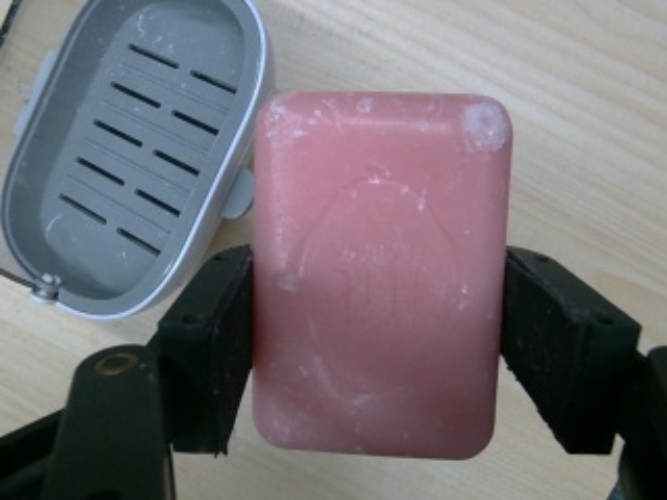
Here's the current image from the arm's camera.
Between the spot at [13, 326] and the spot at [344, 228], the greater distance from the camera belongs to the spot at [13, 326].
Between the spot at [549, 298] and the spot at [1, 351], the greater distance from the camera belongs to the spot at [1, 351].
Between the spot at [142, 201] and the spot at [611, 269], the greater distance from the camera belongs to the spot at [611, 269].
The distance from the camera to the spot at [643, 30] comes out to 20 cm.
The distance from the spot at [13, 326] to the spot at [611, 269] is 28 cm.
